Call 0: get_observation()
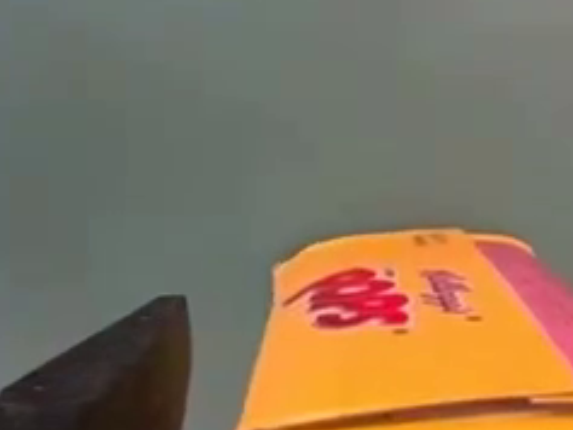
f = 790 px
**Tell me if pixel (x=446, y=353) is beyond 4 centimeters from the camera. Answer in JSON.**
{"result": true}

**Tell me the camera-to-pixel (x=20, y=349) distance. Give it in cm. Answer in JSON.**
{"result_cm": 14.1}

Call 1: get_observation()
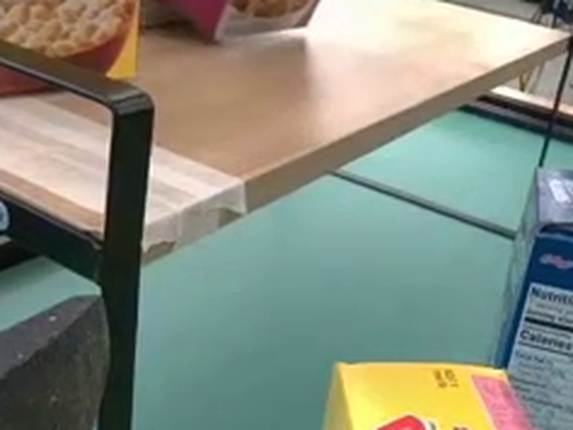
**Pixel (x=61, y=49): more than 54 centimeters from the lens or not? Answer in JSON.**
{"result": false}

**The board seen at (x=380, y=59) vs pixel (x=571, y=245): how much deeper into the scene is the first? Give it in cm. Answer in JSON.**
{"result_cm": 8.4}

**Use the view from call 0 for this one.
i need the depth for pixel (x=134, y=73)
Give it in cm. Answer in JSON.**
{"result_cm": 13.1}

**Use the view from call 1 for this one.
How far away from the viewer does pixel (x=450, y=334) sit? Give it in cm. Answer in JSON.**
{"result_cm": 43.1}

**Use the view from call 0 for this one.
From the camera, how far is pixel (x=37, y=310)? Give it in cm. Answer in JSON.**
{"result_cm": 13.9}

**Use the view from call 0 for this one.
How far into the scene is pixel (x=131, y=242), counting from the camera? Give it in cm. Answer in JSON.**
{"result_cm": 13.6}

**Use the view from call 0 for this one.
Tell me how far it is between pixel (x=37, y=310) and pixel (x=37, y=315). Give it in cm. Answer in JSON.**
{"result_cm": 0.1}

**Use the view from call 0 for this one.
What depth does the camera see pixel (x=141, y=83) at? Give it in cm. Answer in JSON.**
{"result_cm": 13.1}

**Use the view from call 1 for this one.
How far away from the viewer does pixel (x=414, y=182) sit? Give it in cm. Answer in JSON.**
{"result_cm": 62.3}

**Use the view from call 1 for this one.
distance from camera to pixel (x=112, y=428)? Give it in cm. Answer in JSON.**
{"result_cm": 19.4}

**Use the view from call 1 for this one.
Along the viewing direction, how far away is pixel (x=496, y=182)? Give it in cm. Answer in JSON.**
{"result_cm": 64.5}

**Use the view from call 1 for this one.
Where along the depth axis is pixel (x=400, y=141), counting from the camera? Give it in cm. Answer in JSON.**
{"result_cm": 71.0}

